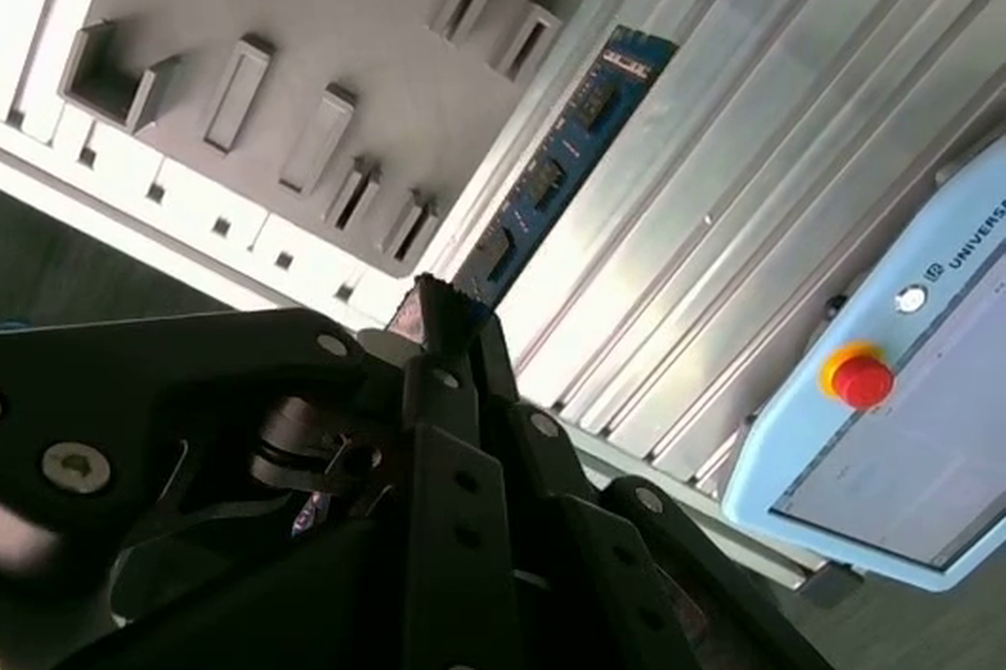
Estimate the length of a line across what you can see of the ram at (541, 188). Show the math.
True span ≈ 6.1 cm
Edge pixels: (469, 292), (649, 34)
Span in pixels = √((649 − 469)² + (292 − 34)²) = 315 px
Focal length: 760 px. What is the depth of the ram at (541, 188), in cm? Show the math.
Distance = focal length × true span / span in pixels = 760 × 6.1 / 315 = 14.7 cm
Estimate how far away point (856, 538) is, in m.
0.507
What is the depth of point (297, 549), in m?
0.083
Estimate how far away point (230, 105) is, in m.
0.378
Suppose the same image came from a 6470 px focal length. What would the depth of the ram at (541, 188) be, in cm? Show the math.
Distance = focal length × true span / span in pixels = 6470 × 6.1 / 315 = 125.3 cm
